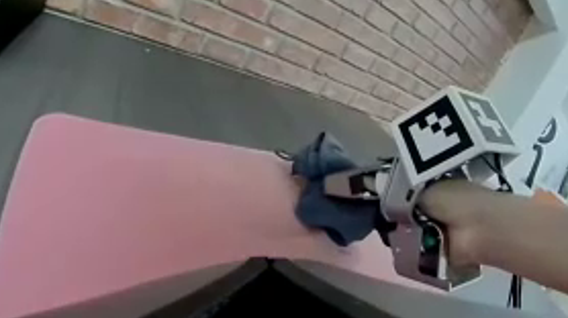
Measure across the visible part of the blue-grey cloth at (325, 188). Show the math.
Physical size: about 12.4 cm
Endpoints: (304, 147), (353, 241)
Size in the image = sqrt((353 - 304)^2 + (241 - 147)^2) = 106 px
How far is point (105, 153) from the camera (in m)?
0.283
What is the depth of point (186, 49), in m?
0.643
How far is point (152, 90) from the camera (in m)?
0.440
